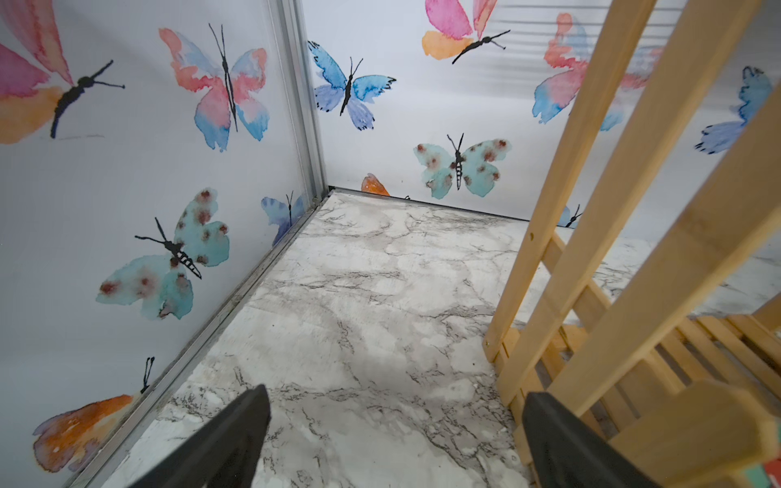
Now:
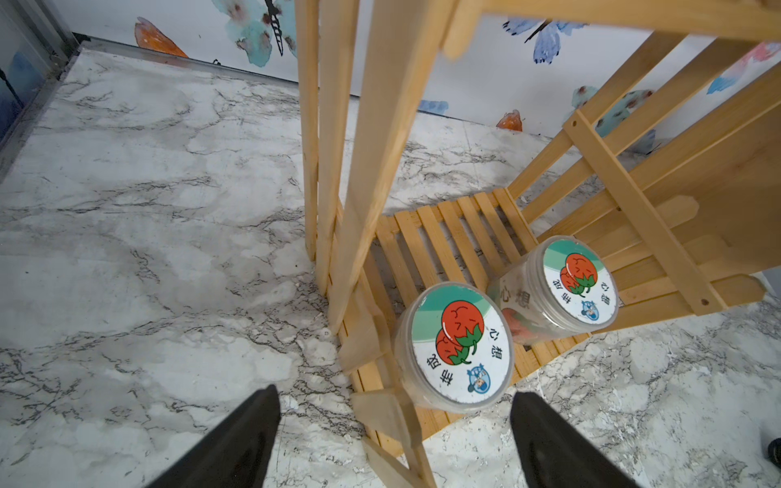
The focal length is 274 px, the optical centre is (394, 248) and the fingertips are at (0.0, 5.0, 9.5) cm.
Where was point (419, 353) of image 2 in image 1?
out of view
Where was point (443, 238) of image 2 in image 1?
[667, 368]
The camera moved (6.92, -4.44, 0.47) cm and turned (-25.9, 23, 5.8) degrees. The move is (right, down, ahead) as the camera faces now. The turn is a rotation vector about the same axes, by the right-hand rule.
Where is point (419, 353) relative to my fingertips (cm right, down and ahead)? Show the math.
Match in image 1: out of view, so can't triangulate
Depth ≈ 16.6 cm
Right of the camera ≈ 1.5 cm
Down from the camera ≈ 5.9 cm
From the fingertips = (right, down, depth) - fingertips = (1.5, 5.9, 16.6) - (0.0, 5.0, 9.5) = (1.5, 0.9, 7.1) cm
If I closed now, would that point be between the fingertips? no
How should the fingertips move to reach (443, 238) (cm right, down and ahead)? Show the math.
Match in image 1: (667, 368)
Lens distortion: small
Without the rotation = (667, 368) rotated by (25.9, -23, -5.8) degrees = (498, 209)
Parallax in x = 498 - 443 = 55 px
Pixels from centre = 498 - 394 = 104 px
Depth = (focal length * move right - pixels from centre * move ahead) / parallax = (274 * 6.92 - 104 * 0.47) / 55 = (1896.08 - 48.88) / 55 = 1847.2 / 55 = 33.6 cm
Right of the camera = (x - centre x) * depth / focal length = (443 - 394) * 33.6 / 274 = 6.0 cm
Down from the camera = (y - centre y) * depth / focal length = (238 - 248) * 33.6 / 274 = -1.2 cm
From the fingertips = (right, down, depth) - fingertips = (6.0, -1.2, 33.6) - (0.0, 5.0, 9.5) = (6.0, -6.2, 24.1) cm
If I closed now, would that point be between the fingertips? no
